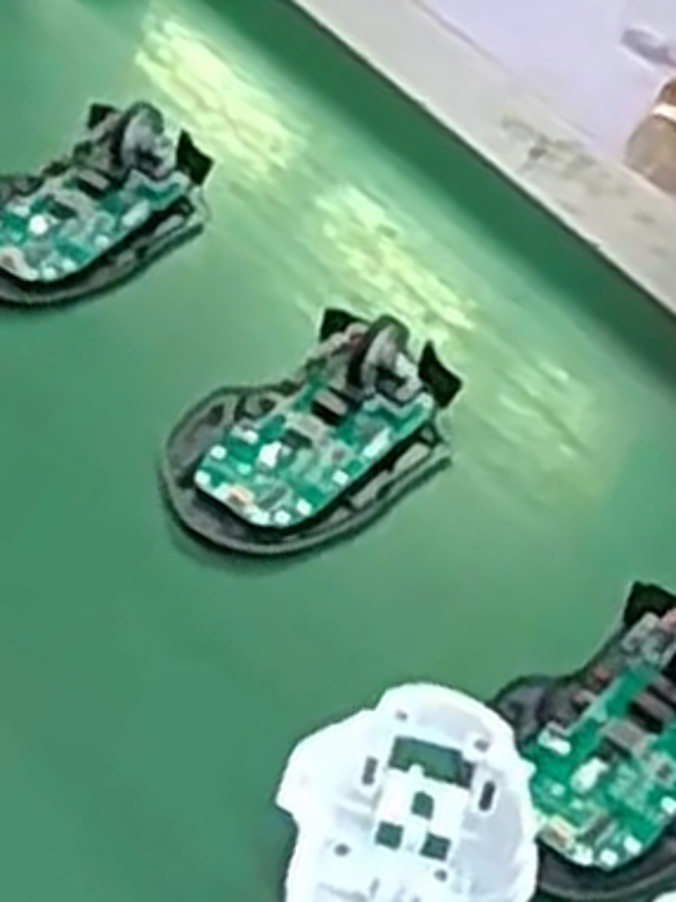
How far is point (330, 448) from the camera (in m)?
0.612
